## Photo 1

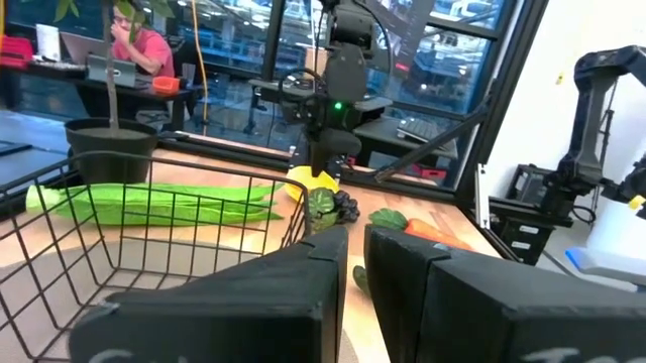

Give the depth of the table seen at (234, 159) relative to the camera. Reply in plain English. Depth: 79.5cm.
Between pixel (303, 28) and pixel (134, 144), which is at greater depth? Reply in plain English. My answer is pixel (303, 28).
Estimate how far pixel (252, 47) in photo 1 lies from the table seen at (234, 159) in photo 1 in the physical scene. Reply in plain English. 272.2cm
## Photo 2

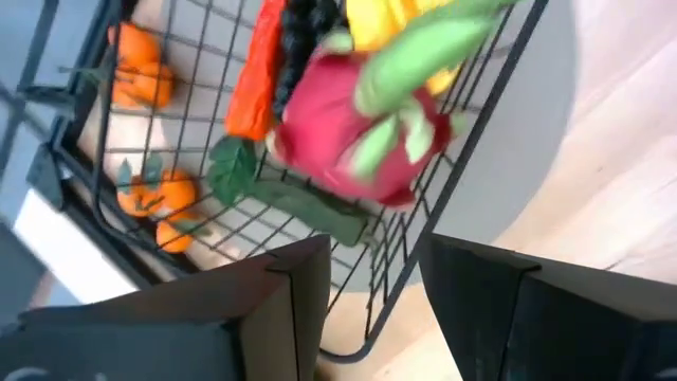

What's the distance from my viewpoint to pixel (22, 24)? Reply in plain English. Maybe 39.6cm.
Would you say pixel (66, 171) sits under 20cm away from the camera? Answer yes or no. No
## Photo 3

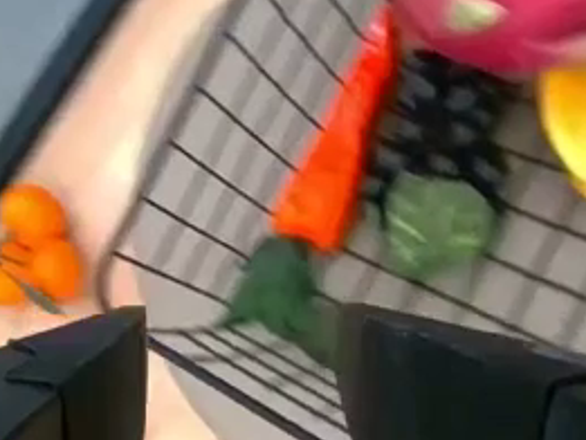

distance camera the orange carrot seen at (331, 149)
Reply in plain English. I'd say 42.5cm.
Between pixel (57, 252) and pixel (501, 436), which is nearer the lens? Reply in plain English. I'd say pixel (501, 436).
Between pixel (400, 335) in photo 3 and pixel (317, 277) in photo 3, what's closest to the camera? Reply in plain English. Pixel (400, 335) in photo 3, by the look of it.
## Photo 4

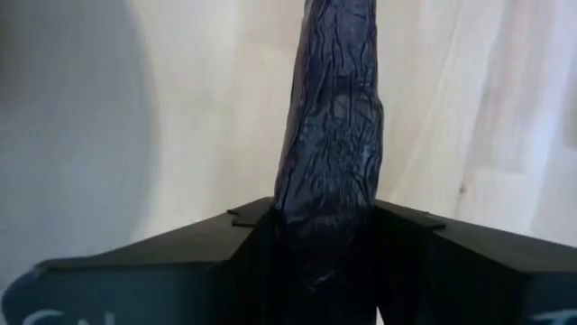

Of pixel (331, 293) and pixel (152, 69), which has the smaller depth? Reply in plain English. Pixel (331, 293) is nearer.
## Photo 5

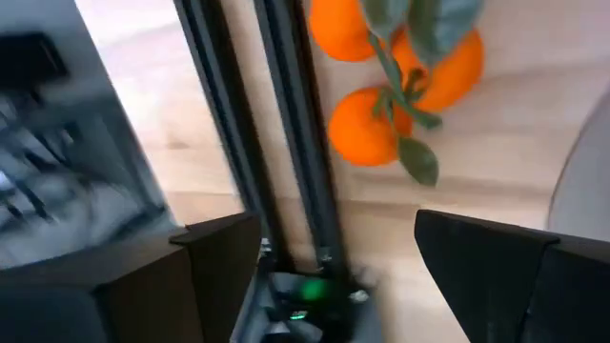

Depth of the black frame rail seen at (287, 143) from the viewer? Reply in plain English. The camera is 21.2cm from the black frame rail seen at (287, 143).
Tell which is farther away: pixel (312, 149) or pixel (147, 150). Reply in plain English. Pixel (147, 150) is more distant.
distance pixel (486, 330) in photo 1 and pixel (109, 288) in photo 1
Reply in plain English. 39.3cm
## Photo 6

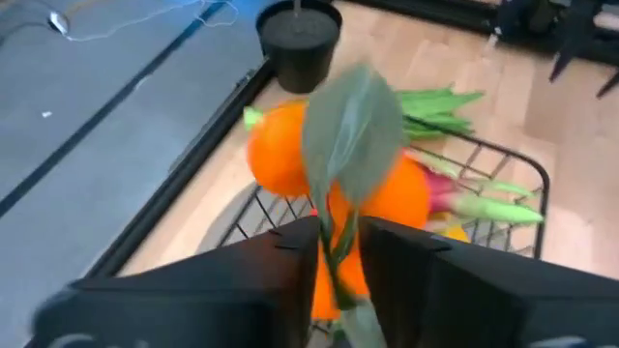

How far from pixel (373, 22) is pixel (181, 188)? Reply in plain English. Somewhere around 50.4cm.
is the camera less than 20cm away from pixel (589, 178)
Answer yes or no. No
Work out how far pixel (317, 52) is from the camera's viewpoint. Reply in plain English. Close to 44.8cm.
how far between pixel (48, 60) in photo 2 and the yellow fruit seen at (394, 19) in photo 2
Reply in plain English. The distance is about 42.3cm.
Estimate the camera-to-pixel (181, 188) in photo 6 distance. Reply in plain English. About 45.3cm from the camera.
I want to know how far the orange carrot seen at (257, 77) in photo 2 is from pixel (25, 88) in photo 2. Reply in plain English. I'd say 36.5cm.
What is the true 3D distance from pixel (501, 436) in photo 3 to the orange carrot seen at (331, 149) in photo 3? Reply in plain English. 35.7cm
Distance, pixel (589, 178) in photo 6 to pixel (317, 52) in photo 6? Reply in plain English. It comes to 42.7cm.
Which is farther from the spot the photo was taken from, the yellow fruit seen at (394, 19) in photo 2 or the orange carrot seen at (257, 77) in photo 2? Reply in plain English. The orange carrot is deeper.
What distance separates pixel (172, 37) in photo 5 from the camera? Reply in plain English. Around 22.2cm.
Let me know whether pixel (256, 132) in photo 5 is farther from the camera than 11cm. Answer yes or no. Yes
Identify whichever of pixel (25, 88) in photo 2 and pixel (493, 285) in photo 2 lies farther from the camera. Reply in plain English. Pixel (25, 88) in photo 2 is deeper.
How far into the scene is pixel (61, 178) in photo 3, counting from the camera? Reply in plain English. It's about 50.0cm away.
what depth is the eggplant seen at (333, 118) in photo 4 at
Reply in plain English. About 8.8cm from the camera.
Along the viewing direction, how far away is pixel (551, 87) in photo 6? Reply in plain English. Roughly 52.7cm.
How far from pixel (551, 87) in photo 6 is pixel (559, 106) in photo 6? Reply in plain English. Roughly 4.9cm.
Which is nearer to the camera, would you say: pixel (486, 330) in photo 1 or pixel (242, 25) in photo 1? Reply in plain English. Pixel (486, 330) in photo 1 is closer.
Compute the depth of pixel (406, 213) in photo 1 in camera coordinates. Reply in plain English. Close to 72.2cm.
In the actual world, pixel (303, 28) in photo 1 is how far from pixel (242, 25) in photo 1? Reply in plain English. It's about 63.7cm.
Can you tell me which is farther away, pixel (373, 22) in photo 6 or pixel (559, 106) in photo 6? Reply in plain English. Farther: pixel (373, 22) in photo 6
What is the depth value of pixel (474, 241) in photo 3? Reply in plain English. 39.7cm.
